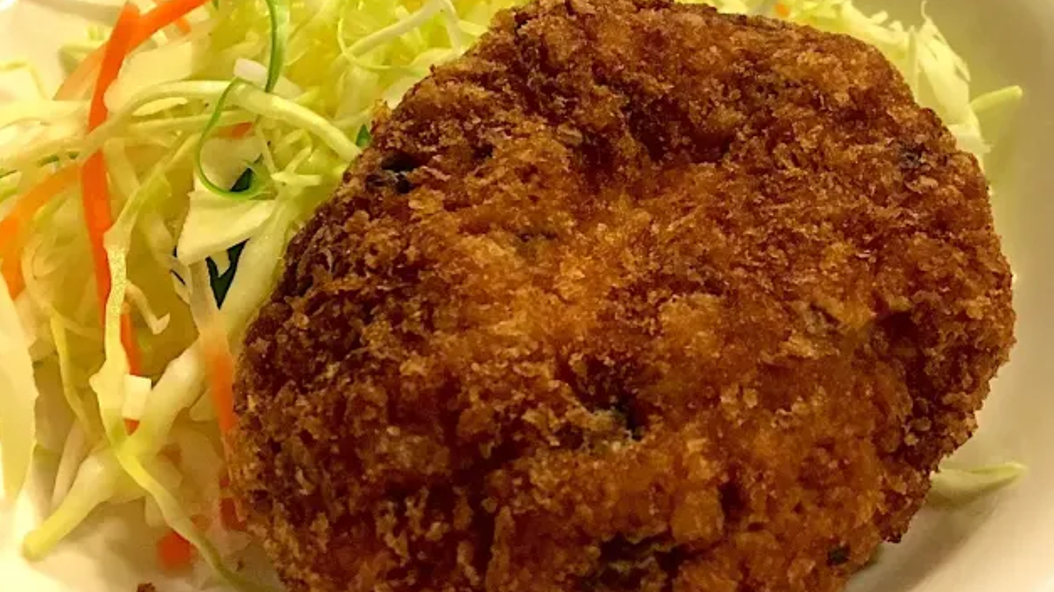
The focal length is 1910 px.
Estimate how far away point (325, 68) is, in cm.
27.1
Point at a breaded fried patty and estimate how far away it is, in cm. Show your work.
Position in the image: (616, 343)
Edge pixels: (273, 559), (952, 142)
Size in the image = √((952 − 273)² + (559 − 142)²) = 797 px
Real size ≈ 9.1 cm
Distance from the camera = focal length × real size ÷ size in the image = 1910 × 9.1 ÷ 797 = 21.8 cm
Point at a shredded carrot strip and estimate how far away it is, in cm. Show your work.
Position in the image: (100, 180)
Edge pixels: (126, 5), (130, 372)
Size in the image = √((130 − 126)² + (372 − 5)²) = 367 px
Real size ≈ 4.9 cm
Distance from the camera = focal length × real size ÷ size in the image = 1910 × 4.9 ÷ 367 = 25.5 cm
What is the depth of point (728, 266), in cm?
22.2
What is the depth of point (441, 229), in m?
0.223
